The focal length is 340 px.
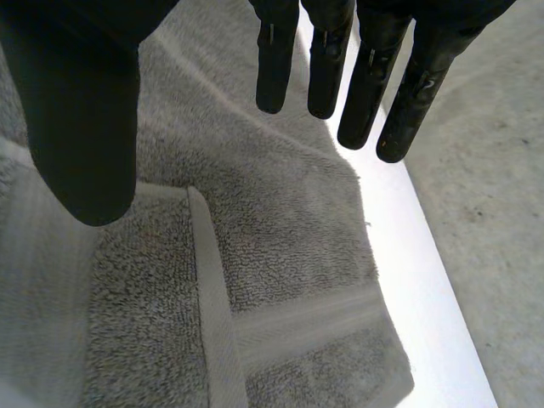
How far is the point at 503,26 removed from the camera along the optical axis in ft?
1.640

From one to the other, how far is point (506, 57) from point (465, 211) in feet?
0.778

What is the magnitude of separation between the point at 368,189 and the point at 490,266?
22.2cm

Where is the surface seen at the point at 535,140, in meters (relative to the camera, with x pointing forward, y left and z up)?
(0.468, -0.375, 0.086)

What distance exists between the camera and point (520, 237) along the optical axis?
18.63 inches

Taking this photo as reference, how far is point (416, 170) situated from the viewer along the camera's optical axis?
0.577 m

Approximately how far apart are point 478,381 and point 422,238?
0.213 metres

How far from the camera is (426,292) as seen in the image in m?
0.476

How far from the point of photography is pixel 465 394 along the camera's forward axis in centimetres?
44.2

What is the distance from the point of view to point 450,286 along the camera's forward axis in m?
0.525

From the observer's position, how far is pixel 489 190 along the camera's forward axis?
1.647ft

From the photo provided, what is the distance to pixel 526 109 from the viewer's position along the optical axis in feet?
1.562

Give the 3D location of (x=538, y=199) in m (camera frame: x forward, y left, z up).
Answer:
(0.462, -0.376, 0.003)

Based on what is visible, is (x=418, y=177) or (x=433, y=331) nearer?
(x=433, y=331)

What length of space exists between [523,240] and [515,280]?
0.060 meters

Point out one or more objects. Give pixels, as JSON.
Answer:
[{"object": "towel", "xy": [256, 239]}]
